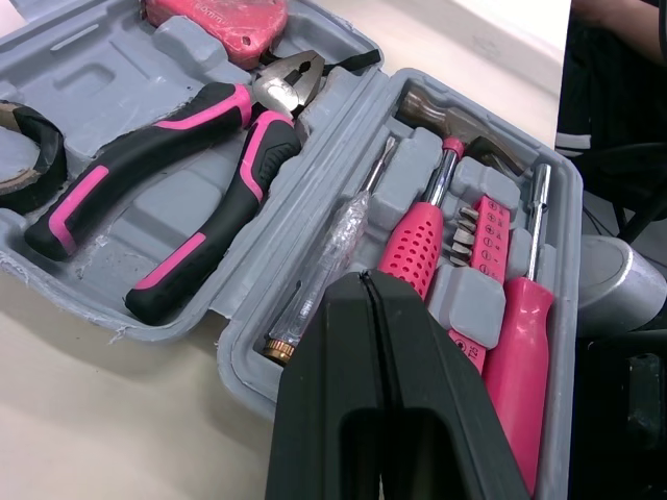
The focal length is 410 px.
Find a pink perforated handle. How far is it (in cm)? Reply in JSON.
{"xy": [411, 255], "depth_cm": 16.1}
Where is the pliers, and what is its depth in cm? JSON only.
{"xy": [286, 85], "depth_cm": 19.1}
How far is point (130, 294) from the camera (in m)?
0.123
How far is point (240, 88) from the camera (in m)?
0.174
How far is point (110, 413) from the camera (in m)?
0.122
